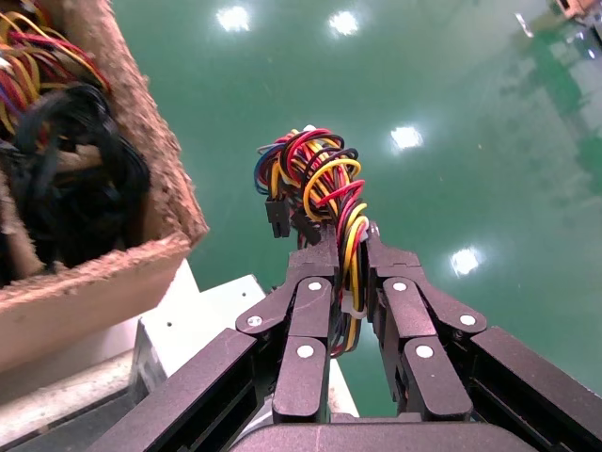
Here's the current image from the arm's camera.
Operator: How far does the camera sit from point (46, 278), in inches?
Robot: Depth: 10.3 in.
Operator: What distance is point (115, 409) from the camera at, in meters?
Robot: Point (115, 409) sits about 0.414 m away.
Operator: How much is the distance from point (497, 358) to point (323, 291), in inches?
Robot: It comes to 1.8 in.
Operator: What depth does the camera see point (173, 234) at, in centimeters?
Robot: Somewhere near 30.7 cm.
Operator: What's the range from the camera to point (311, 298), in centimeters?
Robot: It's 10.7 cm away.
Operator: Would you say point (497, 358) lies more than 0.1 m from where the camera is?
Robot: No
